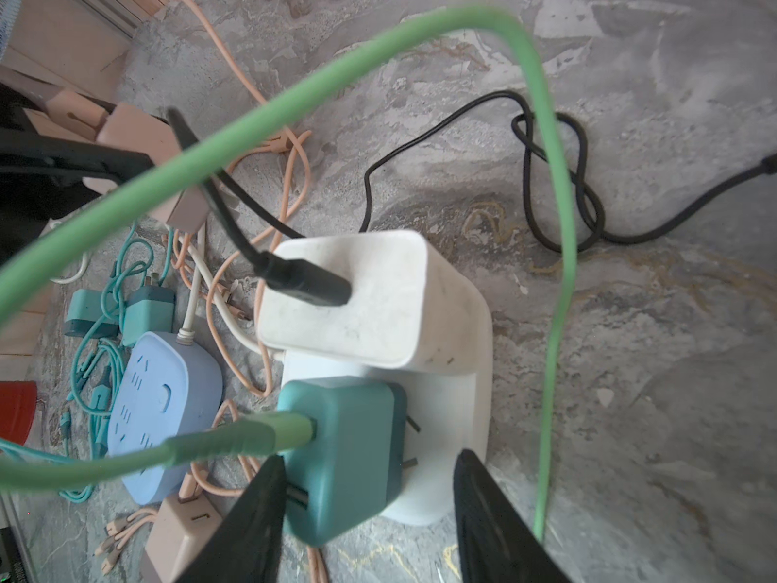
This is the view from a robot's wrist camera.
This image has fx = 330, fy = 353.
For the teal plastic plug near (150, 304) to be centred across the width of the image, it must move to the right.
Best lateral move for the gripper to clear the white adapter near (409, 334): left.
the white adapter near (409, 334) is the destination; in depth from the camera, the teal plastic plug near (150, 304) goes closer
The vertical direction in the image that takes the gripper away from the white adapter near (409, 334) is down.
